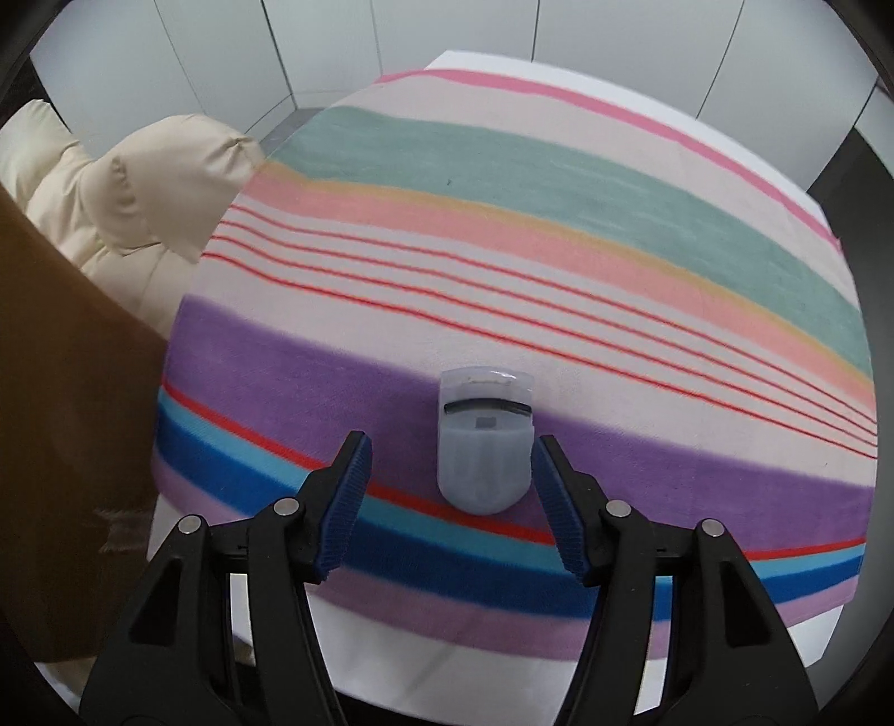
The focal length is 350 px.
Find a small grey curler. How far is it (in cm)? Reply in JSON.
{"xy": [484, 442], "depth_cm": 12.9}
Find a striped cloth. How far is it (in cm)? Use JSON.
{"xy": [503, 235], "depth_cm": 17.8}
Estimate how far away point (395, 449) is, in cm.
13.9
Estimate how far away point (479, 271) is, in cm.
16.9
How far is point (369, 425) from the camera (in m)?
0.143
